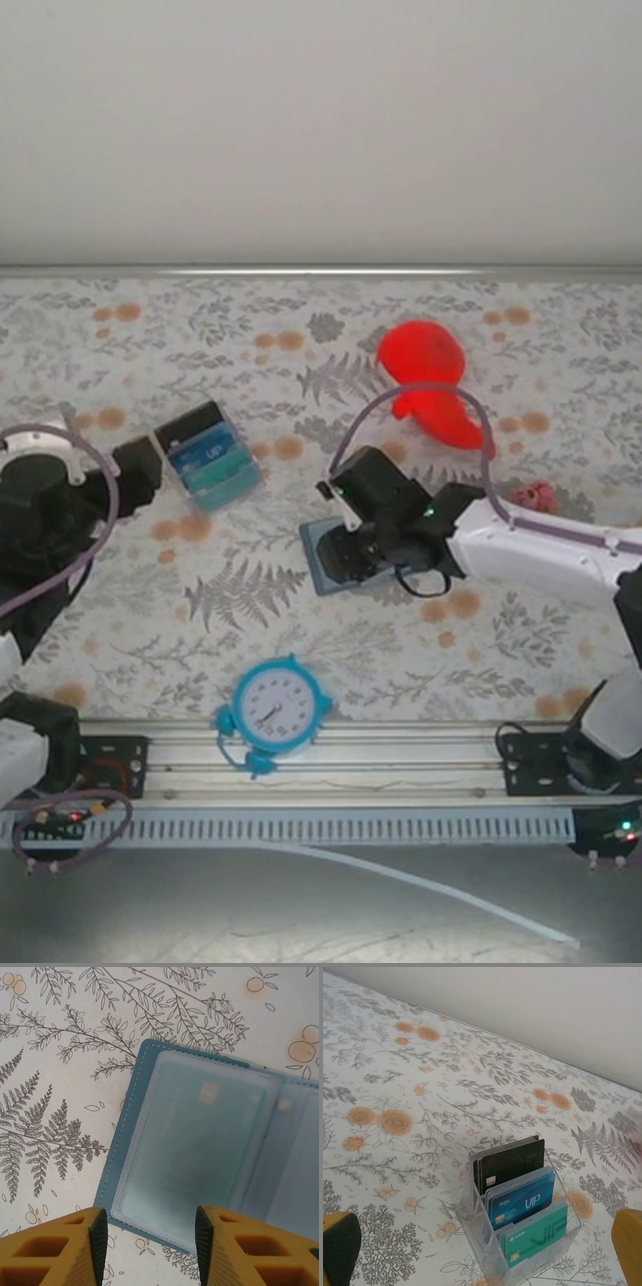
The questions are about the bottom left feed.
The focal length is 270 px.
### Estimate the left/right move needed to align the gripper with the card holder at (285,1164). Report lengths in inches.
2.6 in right

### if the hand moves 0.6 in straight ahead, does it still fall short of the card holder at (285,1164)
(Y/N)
Y

